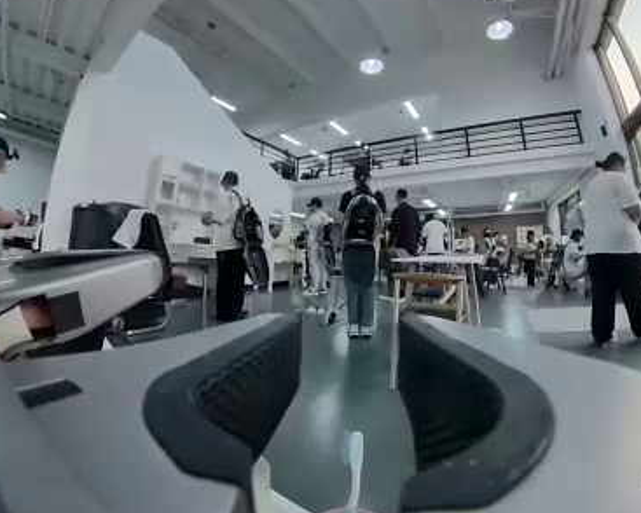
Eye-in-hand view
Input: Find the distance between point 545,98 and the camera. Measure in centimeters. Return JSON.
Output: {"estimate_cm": 367.8}
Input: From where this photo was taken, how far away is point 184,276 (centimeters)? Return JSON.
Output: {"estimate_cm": 194.6}
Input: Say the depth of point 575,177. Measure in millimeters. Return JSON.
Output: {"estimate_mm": 4225}
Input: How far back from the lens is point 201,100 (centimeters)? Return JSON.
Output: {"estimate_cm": 341.8}
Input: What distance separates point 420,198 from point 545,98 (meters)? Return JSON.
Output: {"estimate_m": 3.778}
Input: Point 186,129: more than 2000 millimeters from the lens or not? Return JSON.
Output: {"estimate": true}
